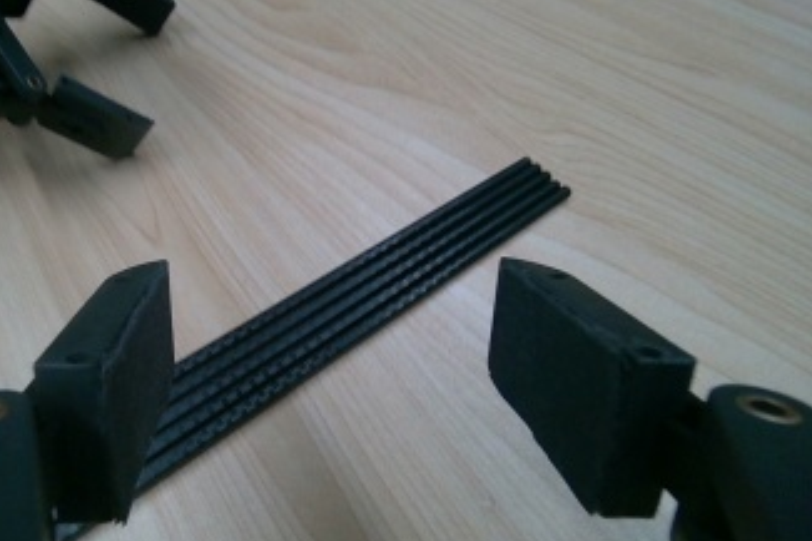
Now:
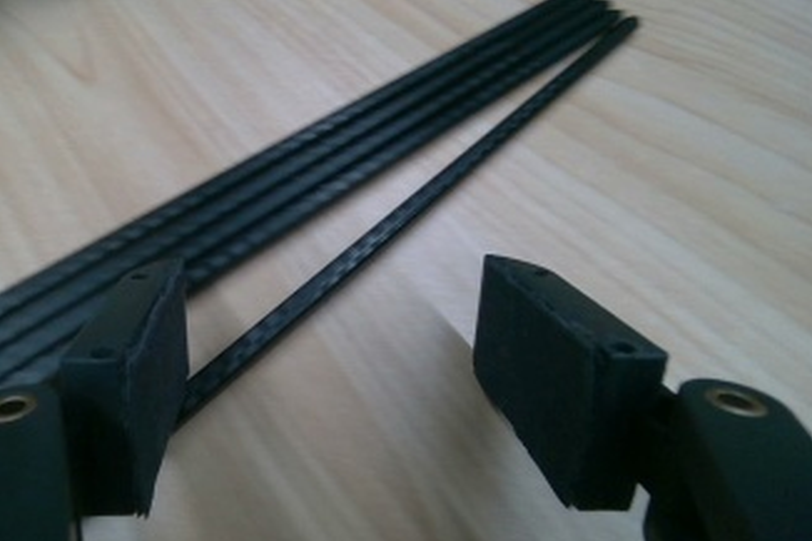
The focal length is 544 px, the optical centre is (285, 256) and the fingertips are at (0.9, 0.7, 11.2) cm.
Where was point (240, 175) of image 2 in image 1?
[264, 321]
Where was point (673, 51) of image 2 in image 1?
[599, 211]
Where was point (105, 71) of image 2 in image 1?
[169, 235]
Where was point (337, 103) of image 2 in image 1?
[339, 261]
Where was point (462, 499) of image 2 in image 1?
out of view
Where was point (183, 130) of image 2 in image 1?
[223, 283]
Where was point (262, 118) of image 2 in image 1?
[281, 273]
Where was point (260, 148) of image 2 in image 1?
[281, 297]
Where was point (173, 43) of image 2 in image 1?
[217, 212]
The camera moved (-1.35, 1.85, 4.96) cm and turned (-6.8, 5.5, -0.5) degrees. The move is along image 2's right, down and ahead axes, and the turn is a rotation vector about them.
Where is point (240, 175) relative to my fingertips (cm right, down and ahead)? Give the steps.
Same point in image 1: (264, 321)
Lens distortion: small
Corrected for the turn = (264, 321) rotated by (6.8, -5.5, 0.5) degrees = (211, 256)
Disparity in y = 256 - 175 = 81 px
Pixels from centre = 256 - 256 = 0 px
Depth = (focal length * move down - pixels from centre * move ahead) / disparity = (544 * 1.85 - 0 * 4.96) / 81 = (1006.4 - 0) / 81 = 1006.4 / 81 = 12.4 cm
Right of the camera = (x - centre x) * depth / focal length = (240 - 285) * 12.4 / 544 = -1.0 cm
Down from the camera = (y - centre y) * depth / focal length = (175 - 256) * 12.4 / 544 = -1.8 cm
Offset = (right, down, depth) - fingertips = (-1.0, -1.8, 12.4) - (0.9, 0.7, 11.2) = (-1.9, -2.5, 1.2) cm
Between the fingers? no
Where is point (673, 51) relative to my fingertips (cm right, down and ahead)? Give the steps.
Same point in image 1: (599, 211)
Lens distortion: small
Corrected for the turn = (599, 211) rotated by (6.8, -5.5, 0.5) degrees = (538, 151)
Disparity in x = 538 - 673 = -135 px
Pixels from centre = 538 - 285 = 253 px
Depth = (focal length * move right - pixels from centre * move ahead) / disparity = (544 * (-1.35) - 253 * 4.96) / (-135) = (-734.4 - 1254.88) / (-135) = -1989.28 / (-135) = 14.7 cm
Right of the camera = (x - centre x) * depth / focal length = (673 - 285) * 14.7 / 544 = 10.5 cm
Down from the camera = (y - centre y) * depth / focal length = (51 - 256) * 14.7 / 544 = -5.5 cm
Offset = (right, down, depth) - fingertips = (10.5, -5.5, 14.7) - (0.9, 0.7, 11.2) = (9.6, -6.2, 3.5) cm
Between the fingers? no
